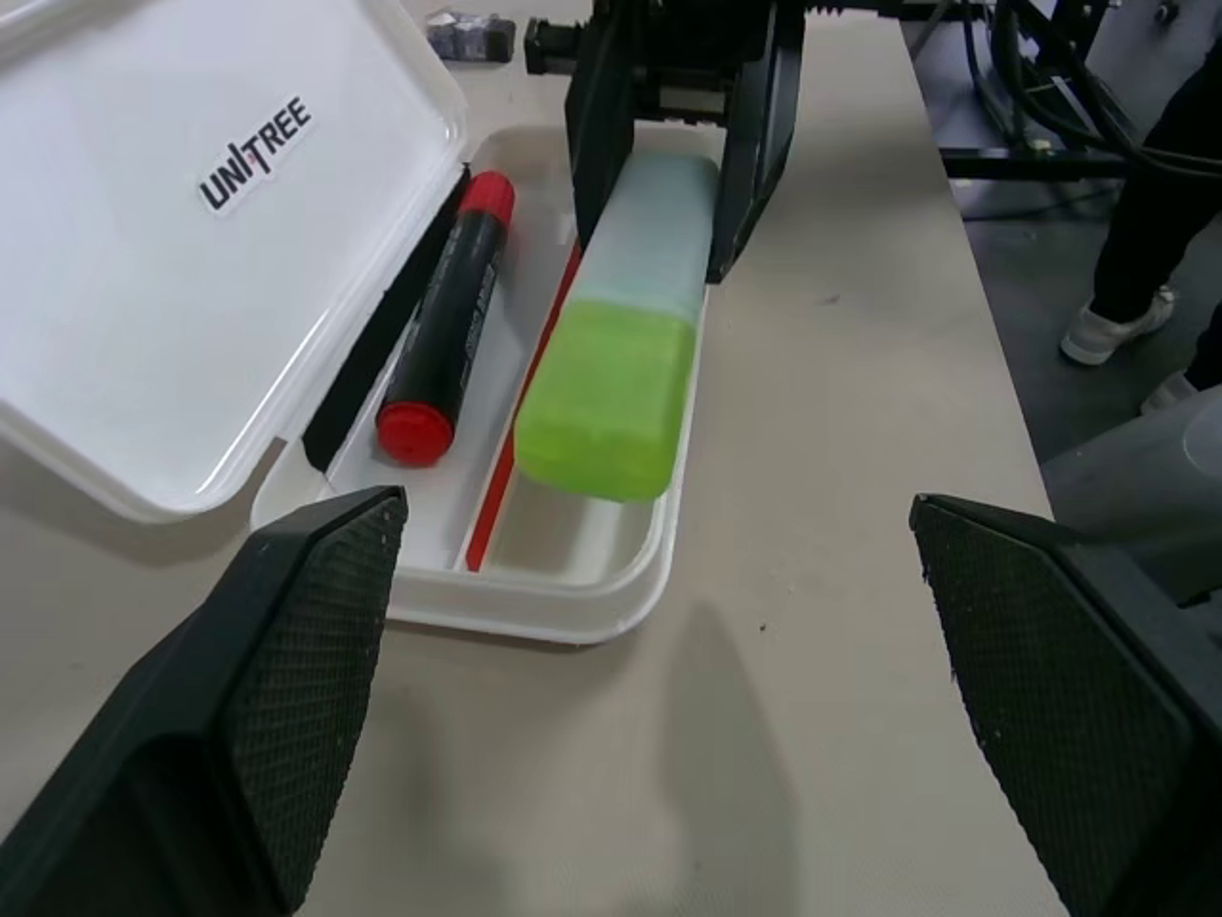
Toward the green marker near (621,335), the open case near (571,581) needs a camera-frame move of 1.0 cm to the right, 4.9 cm up and 2.4 cm back.
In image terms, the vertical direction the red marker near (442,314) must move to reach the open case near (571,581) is down.
